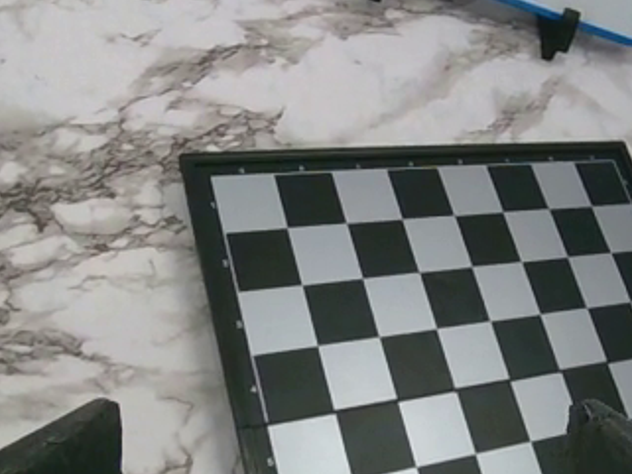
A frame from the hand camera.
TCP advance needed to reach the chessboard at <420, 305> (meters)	0.206
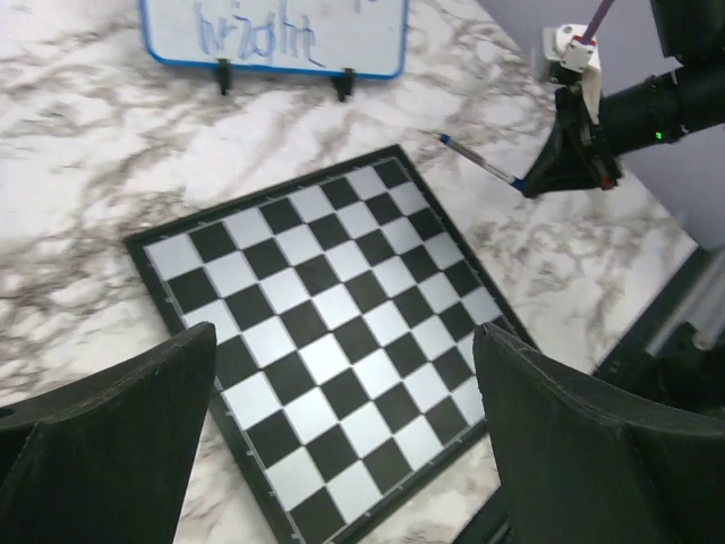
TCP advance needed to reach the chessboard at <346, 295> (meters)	0.180
